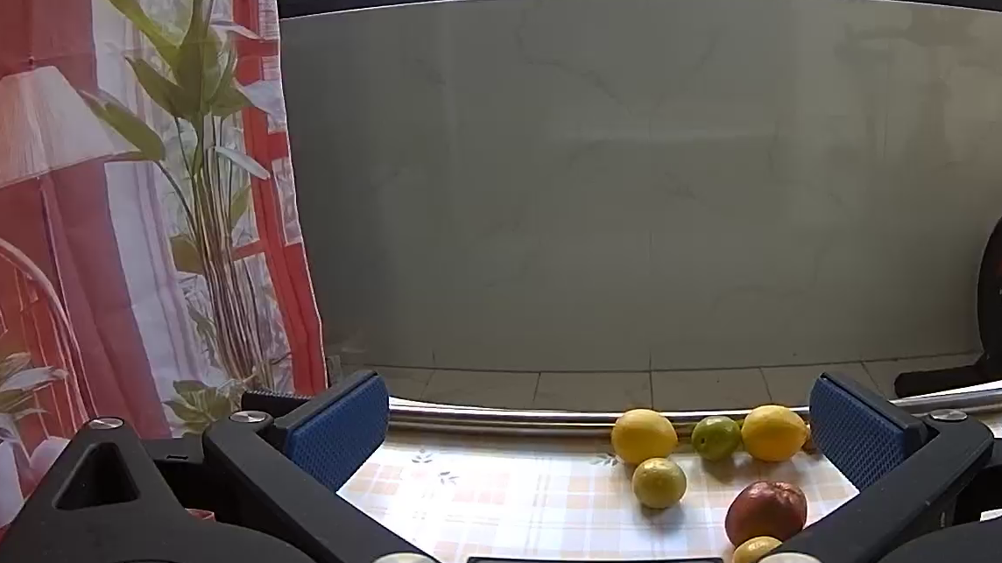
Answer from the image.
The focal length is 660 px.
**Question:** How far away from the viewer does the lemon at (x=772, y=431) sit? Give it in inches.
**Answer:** 23.3

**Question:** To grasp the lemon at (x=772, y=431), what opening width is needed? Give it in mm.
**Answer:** 58

